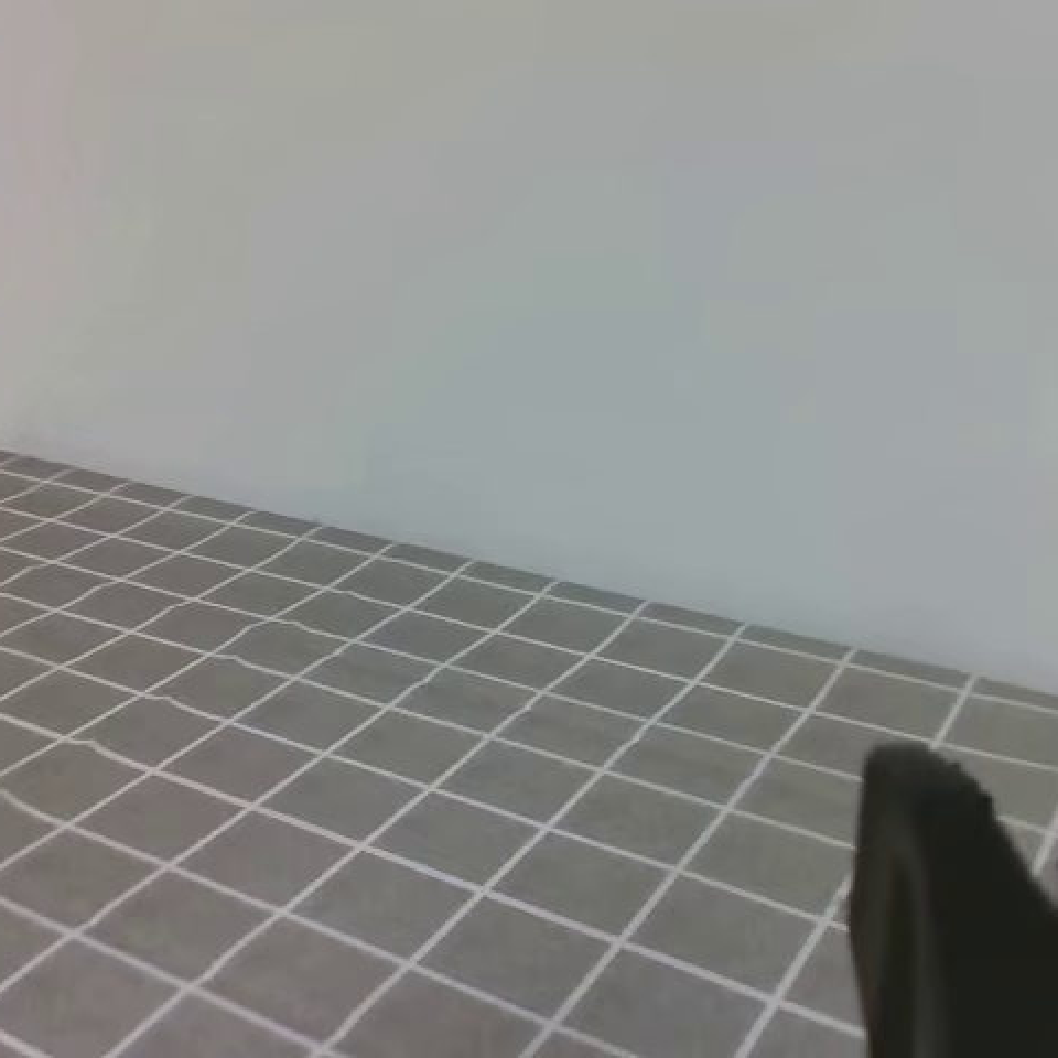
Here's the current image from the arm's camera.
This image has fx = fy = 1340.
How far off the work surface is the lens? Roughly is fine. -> around 25 cm
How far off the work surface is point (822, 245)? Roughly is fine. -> around 16 cm
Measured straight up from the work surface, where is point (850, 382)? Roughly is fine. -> around 11 cm
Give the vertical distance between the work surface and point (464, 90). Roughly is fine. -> around 21 cm
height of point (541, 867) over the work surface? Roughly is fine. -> around 0 cm
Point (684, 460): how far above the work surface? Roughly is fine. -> around 7 cm
